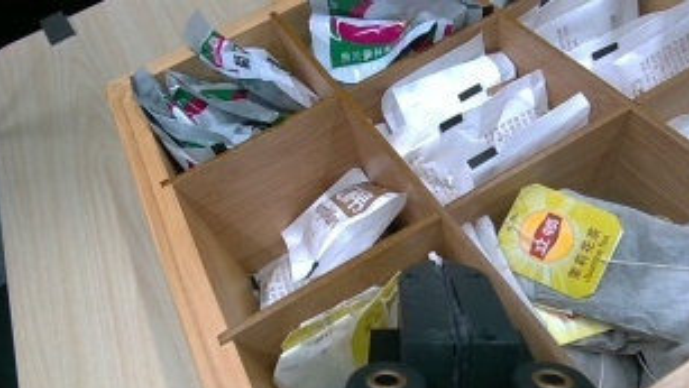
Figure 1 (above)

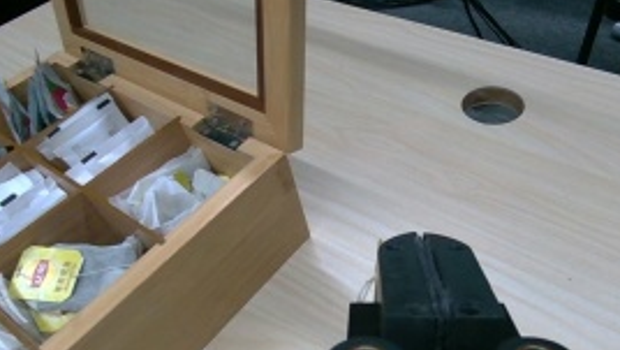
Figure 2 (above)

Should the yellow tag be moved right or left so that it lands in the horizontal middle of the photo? right
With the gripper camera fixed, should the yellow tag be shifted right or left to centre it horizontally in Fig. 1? left
